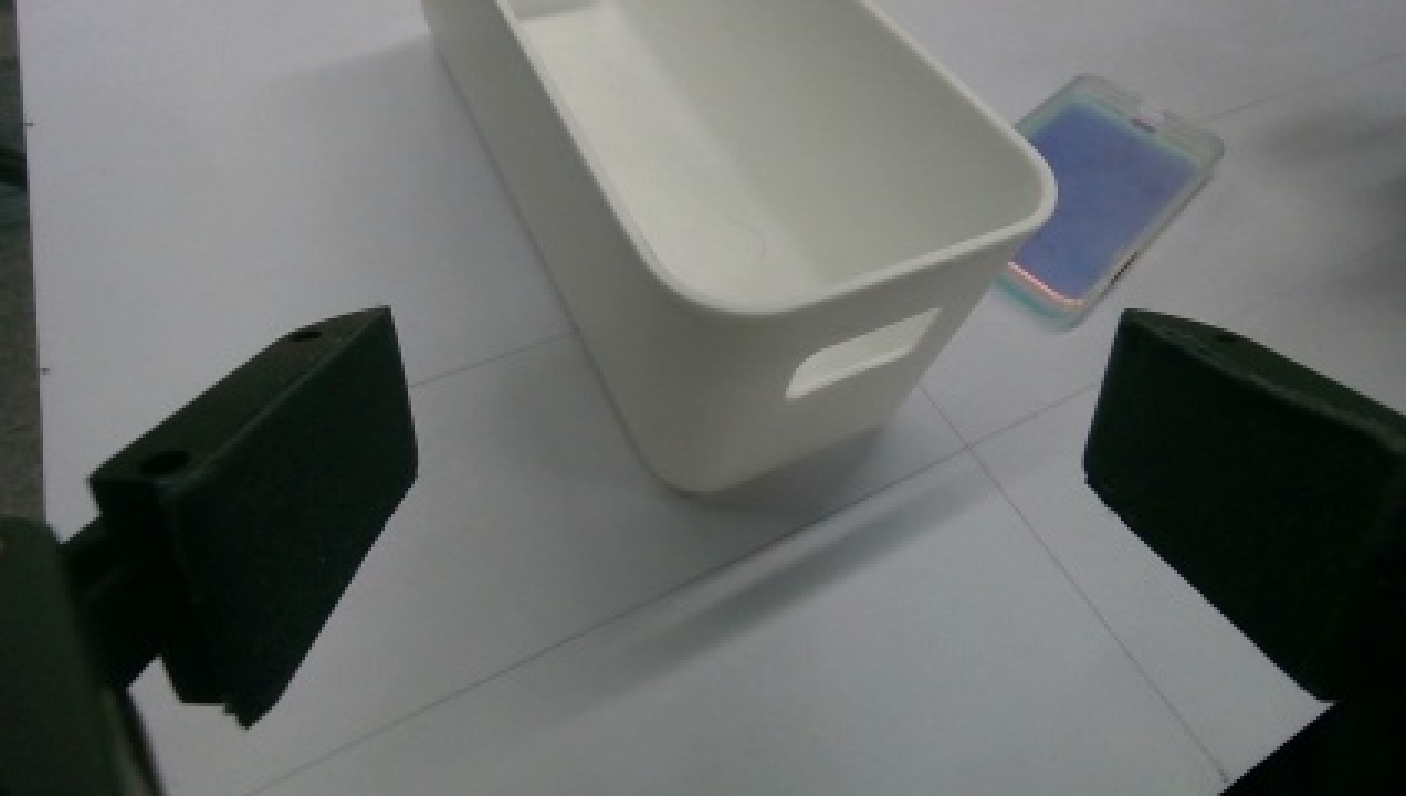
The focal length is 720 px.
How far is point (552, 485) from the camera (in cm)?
21.2
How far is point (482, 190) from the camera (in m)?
0.275
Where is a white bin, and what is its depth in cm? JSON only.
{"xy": [784, 200], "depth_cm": 26.4}
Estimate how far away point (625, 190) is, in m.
0.280
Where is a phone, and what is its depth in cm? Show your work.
Pixel: (1129, 157)
Opposite edges: (1020, 128), (1145, 242)
Size in the image = sqrt((1145 - 1020)^2 + (242 - 128)^2) = 169 px
Actual size: about 7.6 cm
Depth = focal length * actual size / size in the image = 720 * 7.6 / 169 = 32.4 cm
